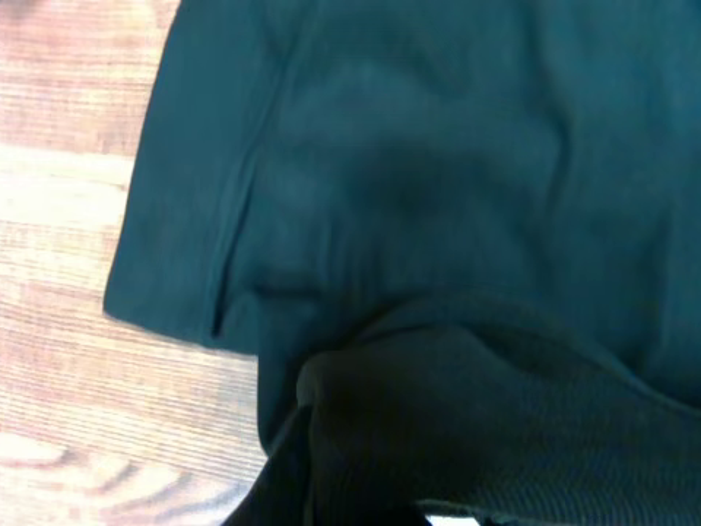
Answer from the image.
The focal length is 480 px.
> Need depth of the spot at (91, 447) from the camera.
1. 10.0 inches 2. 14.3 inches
1.
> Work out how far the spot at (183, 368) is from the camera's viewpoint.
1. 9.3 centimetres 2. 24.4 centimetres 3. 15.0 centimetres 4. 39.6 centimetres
2.
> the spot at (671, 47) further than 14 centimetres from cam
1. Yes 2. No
1.
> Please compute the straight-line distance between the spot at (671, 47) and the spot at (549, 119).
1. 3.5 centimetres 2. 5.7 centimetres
2.
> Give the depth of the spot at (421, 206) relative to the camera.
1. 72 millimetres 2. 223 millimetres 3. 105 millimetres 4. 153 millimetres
2.
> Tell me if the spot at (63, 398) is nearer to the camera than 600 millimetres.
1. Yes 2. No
1.
